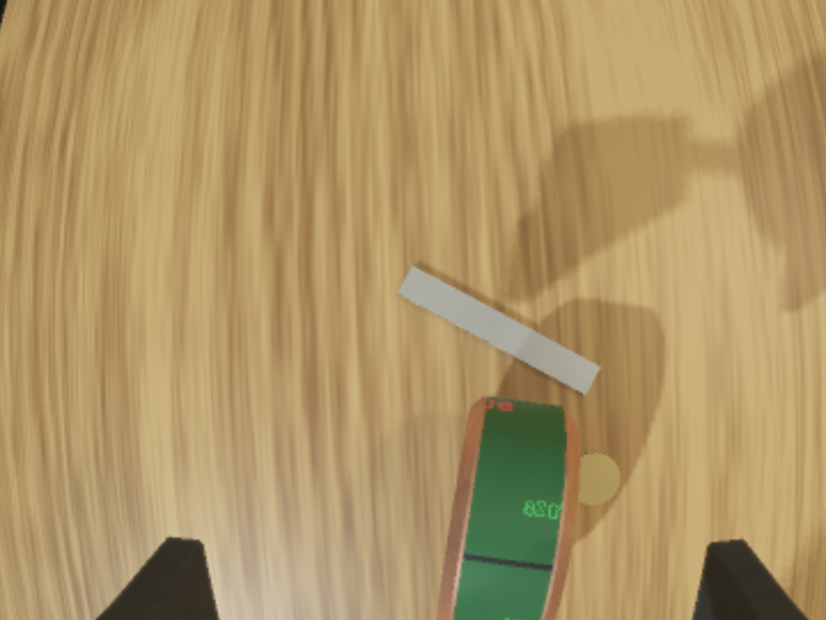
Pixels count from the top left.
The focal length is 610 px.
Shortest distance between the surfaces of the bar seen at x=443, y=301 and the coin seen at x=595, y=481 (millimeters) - 24 mm
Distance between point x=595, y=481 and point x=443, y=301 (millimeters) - 95 mm
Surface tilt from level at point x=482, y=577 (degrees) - 8 deg
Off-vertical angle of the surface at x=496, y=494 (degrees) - 65 deg
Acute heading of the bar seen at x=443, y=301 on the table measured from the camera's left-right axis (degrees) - 29 deg
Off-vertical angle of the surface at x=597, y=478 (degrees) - 90 deg
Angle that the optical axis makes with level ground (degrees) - 81 deg
